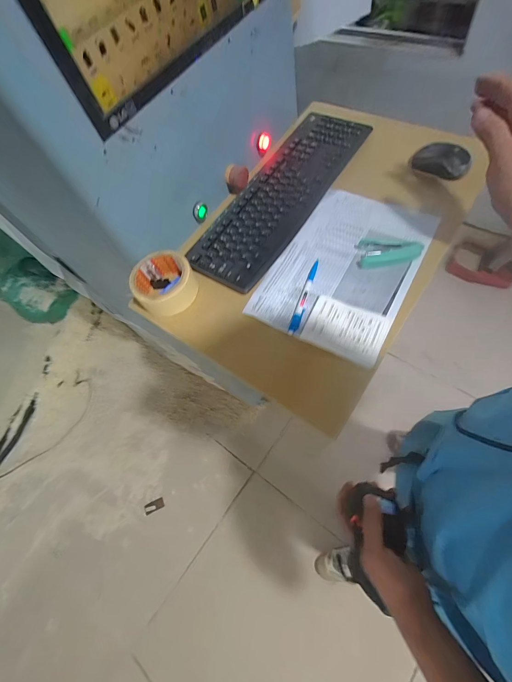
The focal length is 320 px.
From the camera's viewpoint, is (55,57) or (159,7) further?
(159,7)

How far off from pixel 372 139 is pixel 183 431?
141.2 centimetres

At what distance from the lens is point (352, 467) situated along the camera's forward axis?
138.0 cm

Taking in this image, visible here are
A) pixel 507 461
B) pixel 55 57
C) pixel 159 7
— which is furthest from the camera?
pixel 159 7

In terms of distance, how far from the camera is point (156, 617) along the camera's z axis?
126.4 cm

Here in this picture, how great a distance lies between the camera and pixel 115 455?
1.58 metres

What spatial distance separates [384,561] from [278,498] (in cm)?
108.4

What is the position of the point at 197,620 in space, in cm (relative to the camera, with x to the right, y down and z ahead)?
(-23.0, 109.7, 124.0)

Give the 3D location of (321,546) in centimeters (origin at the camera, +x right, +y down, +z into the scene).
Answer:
(26.1, 82.4, 126.9)

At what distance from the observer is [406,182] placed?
583 mm

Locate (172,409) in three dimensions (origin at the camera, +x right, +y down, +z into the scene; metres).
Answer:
(-0.429, 0.351, 1.628)

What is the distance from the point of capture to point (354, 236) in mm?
533

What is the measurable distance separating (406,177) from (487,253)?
1326mm

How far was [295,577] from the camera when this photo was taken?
1.26 m

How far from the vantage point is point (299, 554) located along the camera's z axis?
4.175 ft

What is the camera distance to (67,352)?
5.960ft

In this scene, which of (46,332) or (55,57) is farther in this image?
(46,332)

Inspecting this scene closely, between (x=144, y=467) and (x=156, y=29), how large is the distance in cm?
158.7

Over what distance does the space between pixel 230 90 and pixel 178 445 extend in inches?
55.84

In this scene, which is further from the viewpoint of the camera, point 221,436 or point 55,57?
point 221,436

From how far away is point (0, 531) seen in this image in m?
1.46

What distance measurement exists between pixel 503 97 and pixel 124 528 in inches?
69.28

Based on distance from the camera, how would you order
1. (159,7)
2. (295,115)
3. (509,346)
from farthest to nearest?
(509,346) > (295,115) > (159,7)
